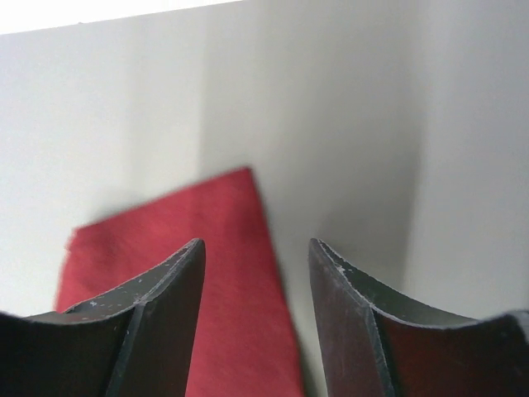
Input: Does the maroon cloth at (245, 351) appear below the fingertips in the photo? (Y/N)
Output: Y.
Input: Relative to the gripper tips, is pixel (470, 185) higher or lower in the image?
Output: Higher.
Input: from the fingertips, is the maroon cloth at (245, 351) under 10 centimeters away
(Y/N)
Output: Y.
